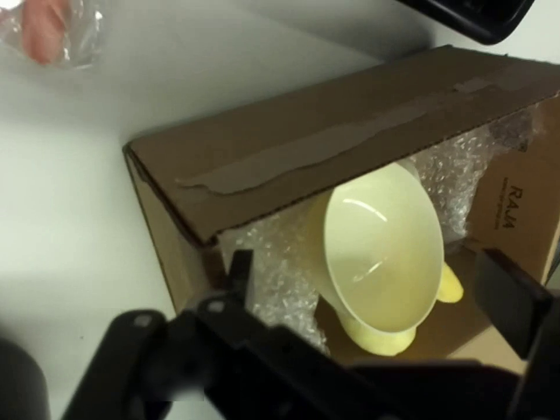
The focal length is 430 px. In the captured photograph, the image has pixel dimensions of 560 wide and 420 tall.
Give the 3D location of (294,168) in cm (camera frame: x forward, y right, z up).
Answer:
(17.2, 0.6, 1.7)

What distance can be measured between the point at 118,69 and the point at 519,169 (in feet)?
0.827

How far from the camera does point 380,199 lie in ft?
0.764

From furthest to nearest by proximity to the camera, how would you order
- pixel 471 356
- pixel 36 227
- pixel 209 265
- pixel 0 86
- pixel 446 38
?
pixel 446 38 > pixel 471 356 > pixel 36 227 > pixel 0 86 > pixel 209 265

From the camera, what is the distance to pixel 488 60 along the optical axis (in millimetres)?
266

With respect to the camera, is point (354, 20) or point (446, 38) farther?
point (446, 38)

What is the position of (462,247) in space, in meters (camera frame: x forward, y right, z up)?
(0.336, 0.144, -0.030)

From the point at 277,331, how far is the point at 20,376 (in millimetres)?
175

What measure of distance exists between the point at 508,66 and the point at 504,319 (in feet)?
0.577

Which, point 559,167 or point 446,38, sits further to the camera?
point 446,38

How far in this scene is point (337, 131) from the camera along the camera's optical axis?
0.199 meters

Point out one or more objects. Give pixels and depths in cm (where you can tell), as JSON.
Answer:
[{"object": "toy", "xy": [449, 286]}, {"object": "box", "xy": [313, 133], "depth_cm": 20.0}, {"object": "bowl", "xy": [383, 251], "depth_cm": 24.1}]

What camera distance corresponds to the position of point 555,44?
1.285 feet

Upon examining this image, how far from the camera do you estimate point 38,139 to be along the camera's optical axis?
204 millimetres

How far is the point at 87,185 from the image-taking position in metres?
0.224

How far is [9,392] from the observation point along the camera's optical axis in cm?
19.2

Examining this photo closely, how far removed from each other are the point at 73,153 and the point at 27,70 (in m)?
0.043

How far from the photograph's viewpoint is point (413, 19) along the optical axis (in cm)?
29.4
